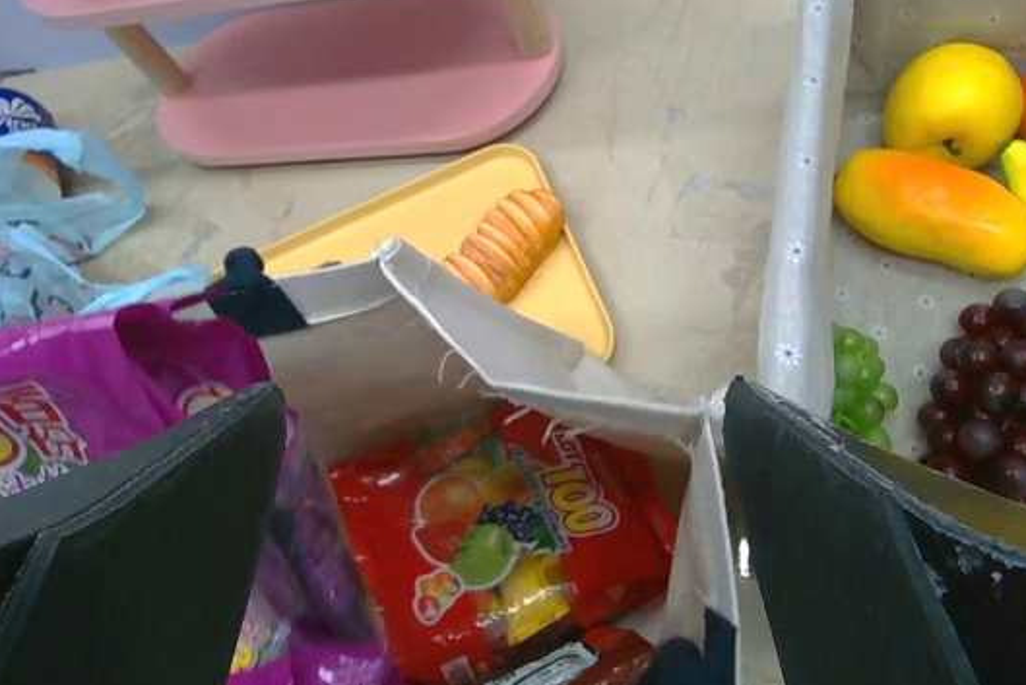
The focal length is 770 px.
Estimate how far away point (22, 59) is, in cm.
88.1
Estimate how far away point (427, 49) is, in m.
0.664
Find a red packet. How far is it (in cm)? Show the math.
Location: (493, 538)
Edge pixels: (470, 424), (554, 639)
Size in the image = sqrt((554 - 470)**2 + (639 - 424)**2) = 231 px
True size ~ 12.7 cm
Depth = focal length * true size / size in the image = 770 * 12.7 / 231 = 42.3 cm
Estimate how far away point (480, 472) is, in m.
0.430
